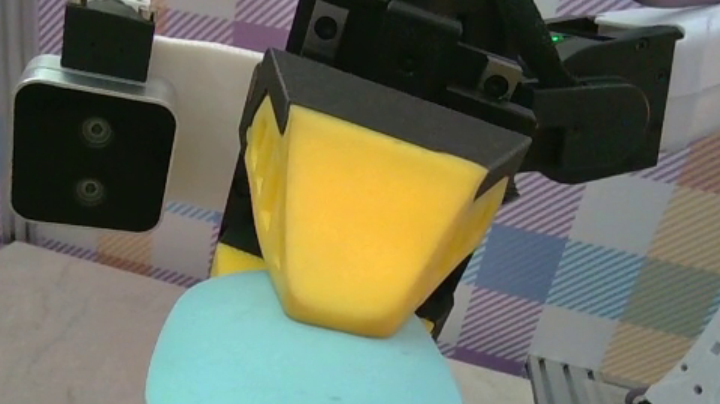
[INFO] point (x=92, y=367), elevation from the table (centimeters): 0.0
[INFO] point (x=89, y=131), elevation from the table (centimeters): 34.6
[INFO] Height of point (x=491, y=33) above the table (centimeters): 38.3
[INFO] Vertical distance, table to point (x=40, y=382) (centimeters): 0.0
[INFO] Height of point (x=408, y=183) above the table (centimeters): 36.3
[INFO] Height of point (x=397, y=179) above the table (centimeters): 36.3
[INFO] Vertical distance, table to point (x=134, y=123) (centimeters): 34.9
